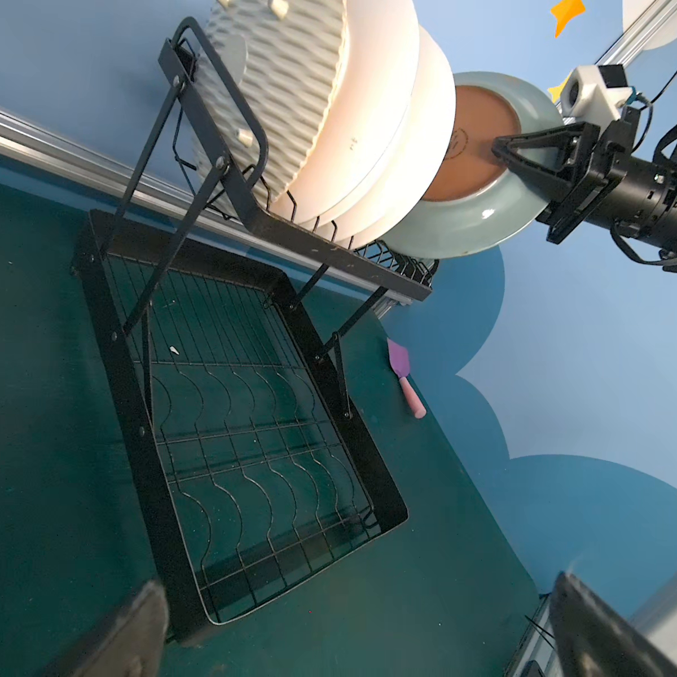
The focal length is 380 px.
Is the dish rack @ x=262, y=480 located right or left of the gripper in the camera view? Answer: left
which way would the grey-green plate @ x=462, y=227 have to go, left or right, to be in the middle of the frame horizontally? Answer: left
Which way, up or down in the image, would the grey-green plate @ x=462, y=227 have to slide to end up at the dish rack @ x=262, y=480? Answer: down
